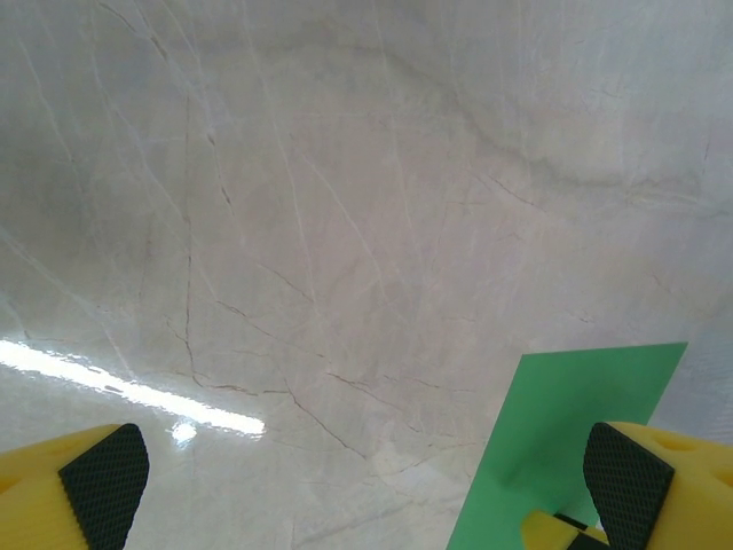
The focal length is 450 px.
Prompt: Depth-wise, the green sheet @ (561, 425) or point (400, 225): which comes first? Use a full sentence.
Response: Of the green sheet @ (561, 425) and point (400, 225), nearest the camera position is point (400, 225).

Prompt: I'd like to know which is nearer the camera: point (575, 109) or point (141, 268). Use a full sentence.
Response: In the depth comparison of point (575, 109) and point (141, 268), the closer one is point (141, 268).

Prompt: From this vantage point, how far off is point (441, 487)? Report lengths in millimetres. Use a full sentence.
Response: The estimated depth of point (441, 487) from the camera is 241 millimetres.

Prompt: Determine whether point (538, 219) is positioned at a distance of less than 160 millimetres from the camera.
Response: No

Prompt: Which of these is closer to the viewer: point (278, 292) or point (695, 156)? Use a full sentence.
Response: Of point (278, 292) and point (695, 156), the lower depth value goes to point (278, 292).

